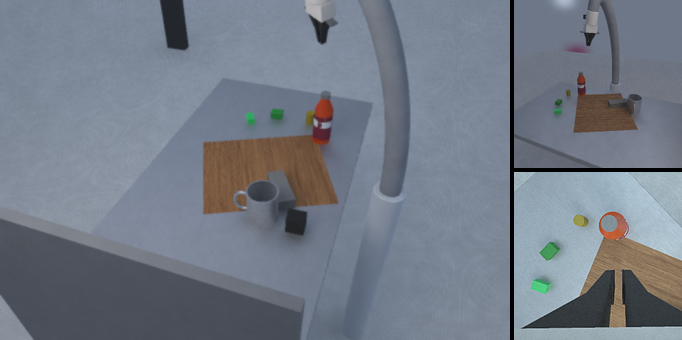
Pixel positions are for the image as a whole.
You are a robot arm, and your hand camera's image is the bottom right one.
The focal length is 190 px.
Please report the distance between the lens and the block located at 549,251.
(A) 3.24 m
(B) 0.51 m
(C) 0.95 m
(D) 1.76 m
B
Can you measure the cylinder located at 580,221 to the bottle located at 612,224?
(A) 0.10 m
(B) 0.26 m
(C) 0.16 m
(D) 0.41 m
C
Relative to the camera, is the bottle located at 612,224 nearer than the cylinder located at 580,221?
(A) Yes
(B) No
A
